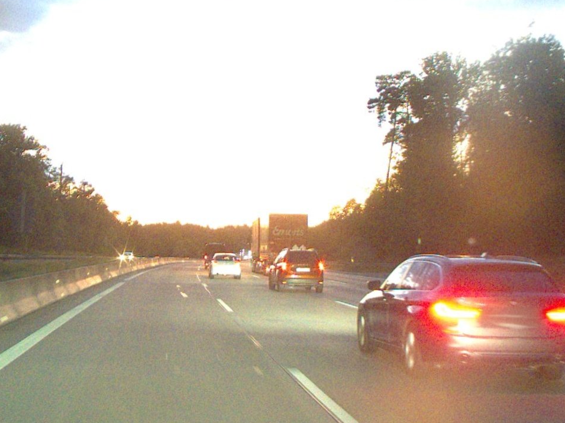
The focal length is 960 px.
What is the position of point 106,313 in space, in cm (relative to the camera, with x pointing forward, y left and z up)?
(2105, 394, -217)

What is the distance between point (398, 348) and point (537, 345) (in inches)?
158

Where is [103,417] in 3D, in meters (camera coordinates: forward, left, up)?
(8.08, 1.54, -1.70)

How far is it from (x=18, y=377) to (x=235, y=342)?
17.1ft

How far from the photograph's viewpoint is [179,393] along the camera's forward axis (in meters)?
9.64

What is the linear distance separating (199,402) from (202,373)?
213 cm

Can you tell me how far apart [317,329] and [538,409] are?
8.67 metres

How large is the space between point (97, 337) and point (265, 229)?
165ft

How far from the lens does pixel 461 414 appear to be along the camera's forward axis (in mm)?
8941

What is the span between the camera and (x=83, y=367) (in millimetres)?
11494

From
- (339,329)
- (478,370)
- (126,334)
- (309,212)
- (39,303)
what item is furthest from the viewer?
(309,212)

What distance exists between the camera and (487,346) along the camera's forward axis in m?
9.88

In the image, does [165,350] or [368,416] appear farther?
[165,350]

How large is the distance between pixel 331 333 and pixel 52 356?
6.07 meters

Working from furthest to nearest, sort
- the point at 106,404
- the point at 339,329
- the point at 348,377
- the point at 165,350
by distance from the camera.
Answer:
the point at 339,329 > the point at 165,350 > the point at 348,377 > the point at 106,404

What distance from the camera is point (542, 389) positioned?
10.6 meters

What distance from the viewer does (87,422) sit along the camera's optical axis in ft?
25.7

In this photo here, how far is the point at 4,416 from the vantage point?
796cm

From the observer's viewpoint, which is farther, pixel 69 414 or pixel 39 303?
pixel 39 303

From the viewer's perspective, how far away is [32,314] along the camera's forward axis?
66.8 ft

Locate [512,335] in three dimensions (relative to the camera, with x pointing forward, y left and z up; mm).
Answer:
(9864, -2294, -1194)

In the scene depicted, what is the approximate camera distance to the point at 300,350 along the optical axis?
46.3ft

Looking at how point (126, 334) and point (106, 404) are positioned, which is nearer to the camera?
point (106, 404)
